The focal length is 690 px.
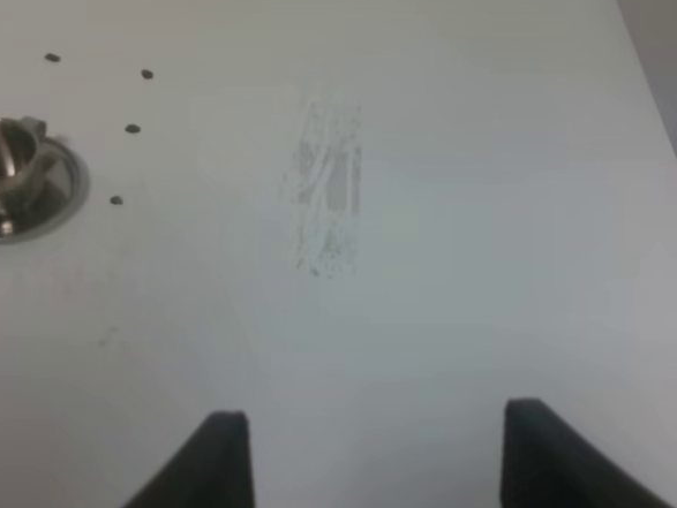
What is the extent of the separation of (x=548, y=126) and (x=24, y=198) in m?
0.353

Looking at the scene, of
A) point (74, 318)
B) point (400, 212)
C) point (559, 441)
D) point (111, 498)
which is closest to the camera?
point (559, 441)

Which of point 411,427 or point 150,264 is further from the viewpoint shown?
point 150,264

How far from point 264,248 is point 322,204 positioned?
0.051m

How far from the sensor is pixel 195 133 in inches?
18.74

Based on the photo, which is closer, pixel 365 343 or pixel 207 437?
pixel 207 437

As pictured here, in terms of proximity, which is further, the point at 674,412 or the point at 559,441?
the point at 674,412

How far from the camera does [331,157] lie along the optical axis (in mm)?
470

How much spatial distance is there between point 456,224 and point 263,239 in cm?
12.2

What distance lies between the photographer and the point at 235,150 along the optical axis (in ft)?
1.536

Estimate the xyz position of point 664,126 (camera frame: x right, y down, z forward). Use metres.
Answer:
(0.245, -0.096, 0.527)

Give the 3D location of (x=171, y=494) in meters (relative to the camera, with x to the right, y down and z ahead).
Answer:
(-0.021, 0.031, 0.089)

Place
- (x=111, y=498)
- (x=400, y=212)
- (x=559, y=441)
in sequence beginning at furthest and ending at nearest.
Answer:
(x=400, y=212) → (x=111, y=498) → (x=559, y=441)

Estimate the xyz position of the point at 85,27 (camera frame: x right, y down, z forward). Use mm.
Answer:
(-194, -174, 542)

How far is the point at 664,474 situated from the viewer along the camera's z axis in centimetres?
34.4

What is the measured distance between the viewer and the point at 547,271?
16.54 inches

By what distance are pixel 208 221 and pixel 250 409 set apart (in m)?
0.130

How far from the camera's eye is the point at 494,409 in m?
0.360

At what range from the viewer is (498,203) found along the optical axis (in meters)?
0.453

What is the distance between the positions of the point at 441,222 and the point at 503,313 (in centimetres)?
7.4

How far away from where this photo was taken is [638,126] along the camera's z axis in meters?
0.511

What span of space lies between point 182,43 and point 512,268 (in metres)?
0.306

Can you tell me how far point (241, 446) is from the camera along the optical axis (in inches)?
4.32
